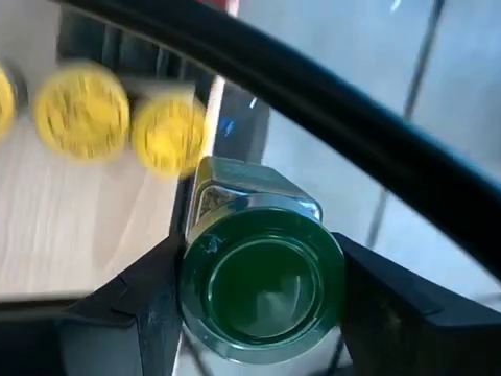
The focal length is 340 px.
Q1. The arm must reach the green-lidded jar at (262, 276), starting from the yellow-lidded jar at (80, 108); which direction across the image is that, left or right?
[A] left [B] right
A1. [B]

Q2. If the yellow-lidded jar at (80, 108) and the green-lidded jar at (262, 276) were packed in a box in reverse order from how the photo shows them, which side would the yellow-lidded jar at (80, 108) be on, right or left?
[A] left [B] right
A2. [B]

